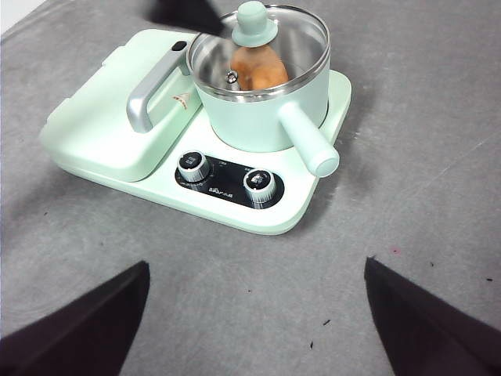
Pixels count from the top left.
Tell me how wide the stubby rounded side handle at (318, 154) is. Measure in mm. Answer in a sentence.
The width across the stubby rounded side handle at (318, 154) works out to 27 millimetres.
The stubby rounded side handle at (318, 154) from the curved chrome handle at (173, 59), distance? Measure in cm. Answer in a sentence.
The straight-line distance between the stubby rounded side handle at (318, 154) and the curved chrome handle at (173, 59) is 23.0 centimetres.
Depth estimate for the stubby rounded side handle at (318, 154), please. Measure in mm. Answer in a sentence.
From where the picture was taken, the stubby rounded side handle at (318, 154) is about 317 millimetres away.
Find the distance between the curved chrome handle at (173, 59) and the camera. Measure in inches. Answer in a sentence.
From the viewpoint of this photo, the curved chrome handle at (173, 59) is 16.9 inches away.
